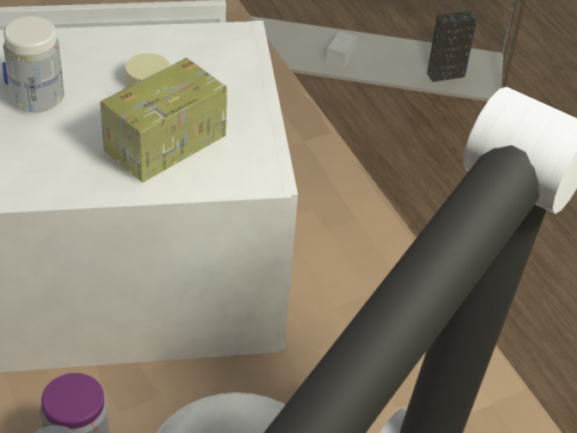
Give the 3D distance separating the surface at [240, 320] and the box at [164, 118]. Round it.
0.3 meters
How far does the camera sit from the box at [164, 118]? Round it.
1.2 meters
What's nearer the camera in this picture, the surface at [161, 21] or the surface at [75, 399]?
the surface at [75, 399]
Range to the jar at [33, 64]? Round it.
1.3 meters
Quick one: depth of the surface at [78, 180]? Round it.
1.2 meters
